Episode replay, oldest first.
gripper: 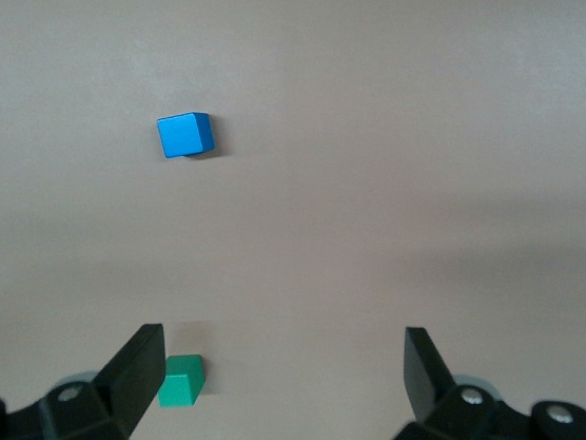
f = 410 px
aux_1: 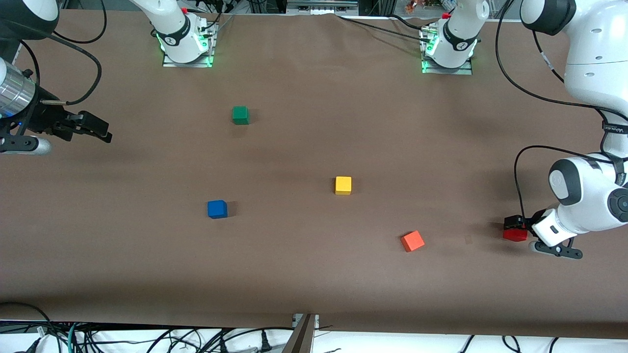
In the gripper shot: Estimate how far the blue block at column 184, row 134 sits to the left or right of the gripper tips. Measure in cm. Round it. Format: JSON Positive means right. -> {"right_cm": -15}
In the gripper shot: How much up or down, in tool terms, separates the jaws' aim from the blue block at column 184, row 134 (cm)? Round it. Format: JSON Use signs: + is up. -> {"up_cm": 9}
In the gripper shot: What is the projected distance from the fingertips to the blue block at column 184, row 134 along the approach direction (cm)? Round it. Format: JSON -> {"estimate_cm": 35}
